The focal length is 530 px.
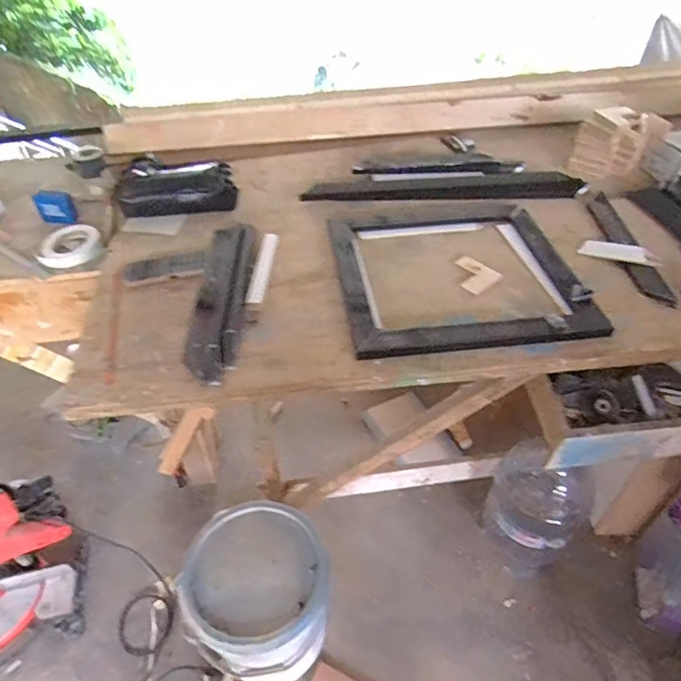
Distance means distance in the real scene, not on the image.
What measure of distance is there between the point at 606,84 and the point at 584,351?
99.3 centimetres

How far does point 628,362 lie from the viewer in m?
0.895

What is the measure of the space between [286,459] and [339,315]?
84.1 cm

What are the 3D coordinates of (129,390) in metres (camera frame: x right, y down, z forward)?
(-0.326, 0.078, 0.813)

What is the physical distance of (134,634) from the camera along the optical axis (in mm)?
1308

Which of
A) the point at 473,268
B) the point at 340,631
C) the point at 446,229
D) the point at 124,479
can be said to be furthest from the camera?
the point at 124,479

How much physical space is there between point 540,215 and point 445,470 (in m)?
0.707

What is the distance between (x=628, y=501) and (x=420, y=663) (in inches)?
32.18

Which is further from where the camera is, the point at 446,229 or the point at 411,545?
the point at 411,545

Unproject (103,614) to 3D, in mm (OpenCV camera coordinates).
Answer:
(-599, 694, 1331)

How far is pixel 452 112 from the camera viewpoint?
151.2cm

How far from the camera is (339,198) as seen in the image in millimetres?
1248

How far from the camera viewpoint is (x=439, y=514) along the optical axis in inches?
59.52

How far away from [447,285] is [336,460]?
0.845m

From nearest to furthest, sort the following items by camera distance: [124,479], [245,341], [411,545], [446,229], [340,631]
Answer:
[245,341] → [446,229] → [340,631] → [411,545] → [124,479]

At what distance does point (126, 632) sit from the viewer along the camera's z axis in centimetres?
131.4

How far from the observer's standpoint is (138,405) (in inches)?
31.55

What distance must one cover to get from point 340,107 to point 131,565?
135.1cm

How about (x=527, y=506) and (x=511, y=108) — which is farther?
(x=511, y=108)

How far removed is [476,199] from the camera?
1211 mm

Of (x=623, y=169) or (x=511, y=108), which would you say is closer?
(x=623, y=169)

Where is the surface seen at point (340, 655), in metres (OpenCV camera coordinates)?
(-0.001, 0.744, 1.242)

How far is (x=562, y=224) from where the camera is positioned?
1.154 metres
